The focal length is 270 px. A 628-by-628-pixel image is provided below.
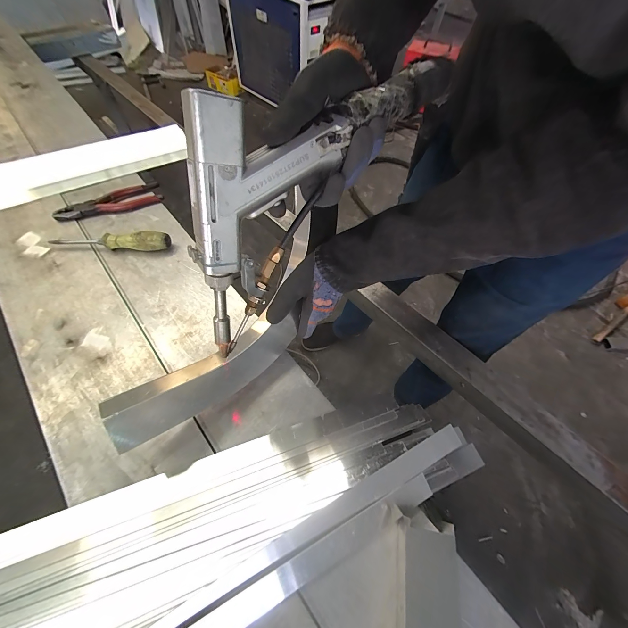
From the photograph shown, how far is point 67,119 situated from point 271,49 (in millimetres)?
1517

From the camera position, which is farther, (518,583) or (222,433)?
(518,583)

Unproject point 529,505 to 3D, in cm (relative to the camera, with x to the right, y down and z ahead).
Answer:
(68.4, 60.8, 85.8)

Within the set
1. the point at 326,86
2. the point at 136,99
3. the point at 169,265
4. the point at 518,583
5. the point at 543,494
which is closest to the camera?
the point at 326,86

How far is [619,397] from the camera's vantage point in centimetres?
106.3

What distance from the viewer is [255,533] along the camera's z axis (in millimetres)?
287

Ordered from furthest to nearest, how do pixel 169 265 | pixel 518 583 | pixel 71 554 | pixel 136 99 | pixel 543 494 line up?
1. pixel 136 99
2. pixel 543 494
3. pixel 518 583
4. pixel 169 265
5. pixel 71 554

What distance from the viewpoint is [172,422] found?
1.010 feet

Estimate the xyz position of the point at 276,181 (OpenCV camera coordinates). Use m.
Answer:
(-0.033, -0.116, 0.237)

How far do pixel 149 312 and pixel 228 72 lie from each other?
2.58 meters

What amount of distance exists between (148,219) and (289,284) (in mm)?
380

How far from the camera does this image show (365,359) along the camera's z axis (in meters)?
1.12

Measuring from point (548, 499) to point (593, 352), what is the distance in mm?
699

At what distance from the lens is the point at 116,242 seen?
0.48 meters

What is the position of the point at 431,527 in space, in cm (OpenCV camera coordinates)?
(13.4, 24.3, 30.7)

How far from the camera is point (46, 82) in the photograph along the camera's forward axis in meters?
0.83

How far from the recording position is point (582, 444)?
467mm

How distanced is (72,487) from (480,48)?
2.357 feet

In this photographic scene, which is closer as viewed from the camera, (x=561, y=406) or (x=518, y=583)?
(x=518, y=583)

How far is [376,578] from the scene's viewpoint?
11.11 inches

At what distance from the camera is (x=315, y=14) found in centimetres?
147.0

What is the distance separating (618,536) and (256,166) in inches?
54.98

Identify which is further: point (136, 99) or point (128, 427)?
point (136, 99)
